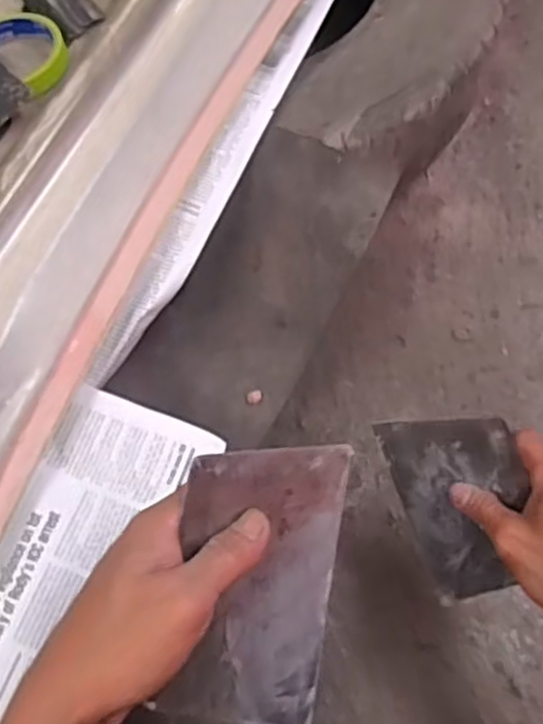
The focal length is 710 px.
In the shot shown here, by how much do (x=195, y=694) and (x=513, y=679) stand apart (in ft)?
1.232

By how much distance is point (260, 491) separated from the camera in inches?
14.78

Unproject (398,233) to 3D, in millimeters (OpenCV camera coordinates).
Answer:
(139, -142, 765)

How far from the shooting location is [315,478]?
1.287ft

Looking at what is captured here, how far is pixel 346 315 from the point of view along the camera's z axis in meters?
0.726

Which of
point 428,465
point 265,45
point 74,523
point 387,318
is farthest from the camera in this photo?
point 387,318

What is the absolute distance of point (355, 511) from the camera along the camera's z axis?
0.666 metres

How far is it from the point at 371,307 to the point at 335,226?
0.163m

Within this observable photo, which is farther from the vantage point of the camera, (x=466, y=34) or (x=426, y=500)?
(x=466, y=34)

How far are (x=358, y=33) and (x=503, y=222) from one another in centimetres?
26.2

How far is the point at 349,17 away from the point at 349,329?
1.054ft

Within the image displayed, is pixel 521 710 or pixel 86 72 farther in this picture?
pixel 521 710

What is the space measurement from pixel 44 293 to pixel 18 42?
263mm

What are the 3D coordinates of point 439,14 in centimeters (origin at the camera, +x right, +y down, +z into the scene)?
(16.2, -33.4, 64.8)

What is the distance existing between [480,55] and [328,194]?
226mm

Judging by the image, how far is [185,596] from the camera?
1.064ft

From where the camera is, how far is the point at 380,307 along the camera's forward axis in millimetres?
734

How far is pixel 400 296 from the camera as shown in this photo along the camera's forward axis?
29.26 inches

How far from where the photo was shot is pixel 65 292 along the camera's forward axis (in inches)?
19.51

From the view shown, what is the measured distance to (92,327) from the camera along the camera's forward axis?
50.4 cm

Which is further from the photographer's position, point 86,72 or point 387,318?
point 387,318

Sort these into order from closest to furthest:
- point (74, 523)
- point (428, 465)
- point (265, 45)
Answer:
1. point (74, 523)
2. point (428, 465)
3. point (265, 45)

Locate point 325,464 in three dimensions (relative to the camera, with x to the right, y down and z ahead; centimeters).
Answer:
(2.9, 5.4, 39.6)
